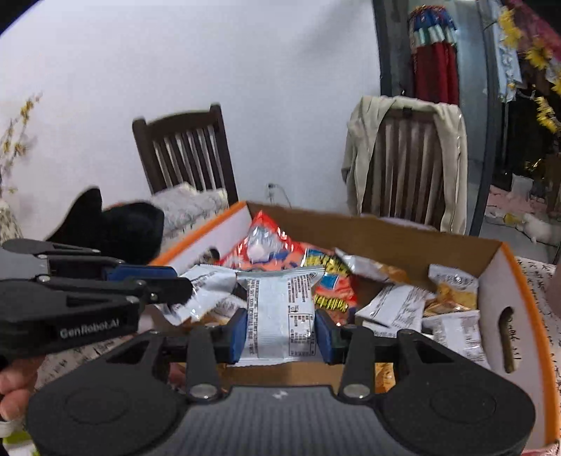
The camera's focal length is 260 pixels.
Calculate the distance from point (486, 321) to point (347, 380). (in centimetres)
23 cm
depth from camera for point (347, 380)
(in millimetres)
60 mm
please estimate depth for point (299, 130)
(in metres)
1.50 m
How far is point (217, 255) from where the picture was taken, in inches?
11 in
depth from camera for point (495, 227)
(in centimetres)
178 cm
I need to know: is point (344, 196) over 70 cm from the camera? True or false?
true
